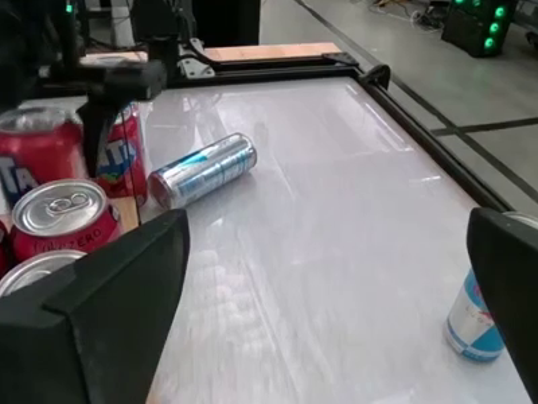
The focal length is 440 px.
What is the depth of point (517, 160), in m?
2.408
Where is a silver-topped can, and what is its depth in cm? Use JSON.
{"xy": [65, 214], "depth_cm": 27.0}
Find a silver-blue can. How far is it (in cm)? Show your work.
Position in the image: (193, 175)
Edges: (153, 196), (253, 146)
Apparent size = √((253 - 153)² + (196 - 146)²) = 112 px
Actual size ≈ 13.9 cm
Distance from the camera = focal length · actual size / apparent size = 440 · 13.9 / 112 = 54.6 cm
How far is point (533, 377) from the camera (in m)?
0.085
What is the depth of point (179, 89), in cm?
78.9
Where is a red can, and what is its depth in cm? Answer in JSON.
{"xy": [35, 142], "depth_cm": 31.8}
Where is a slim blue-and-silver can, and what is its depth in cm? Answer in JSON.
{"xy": [474, 338], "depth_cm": 37.5}
